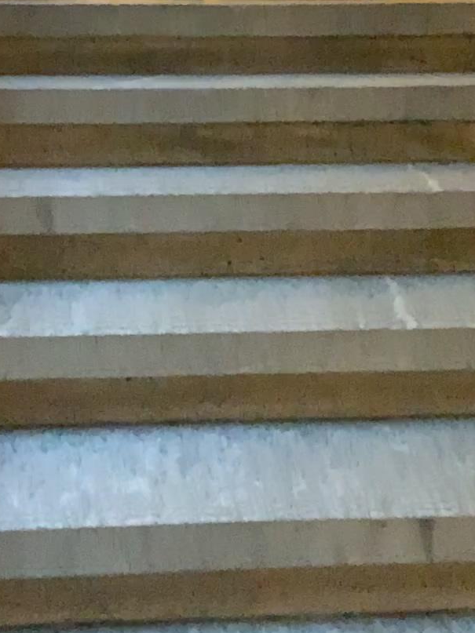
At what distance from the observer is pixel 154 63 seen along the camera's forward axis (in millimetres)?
2643

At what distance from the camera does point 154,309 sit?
1971mm

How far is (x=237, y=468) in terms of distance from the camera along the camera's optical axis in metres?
1.73

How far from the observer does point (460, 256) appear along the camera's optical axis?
2177 millimetres

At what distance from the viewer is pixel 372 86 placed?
2627mm

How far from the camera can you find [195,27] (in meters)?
2.66

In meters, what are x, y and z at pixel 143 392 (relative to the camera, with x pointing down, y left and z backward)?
(0.11, 0.14, -1.83)

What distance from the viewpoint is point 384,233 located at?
2182mm

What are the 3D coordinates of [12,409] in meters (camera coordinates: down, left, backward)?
(0.14, 0.33, -1.82)

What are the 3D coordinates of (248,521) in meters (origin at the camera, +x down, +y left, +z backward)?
(0.26, -0.01, -1.57)

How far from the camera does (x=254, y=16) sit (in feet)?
8.83

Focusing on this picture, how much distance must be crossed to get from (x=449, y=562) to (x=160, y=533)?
1.20 ft

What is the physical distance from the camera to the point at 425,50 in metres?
2.70
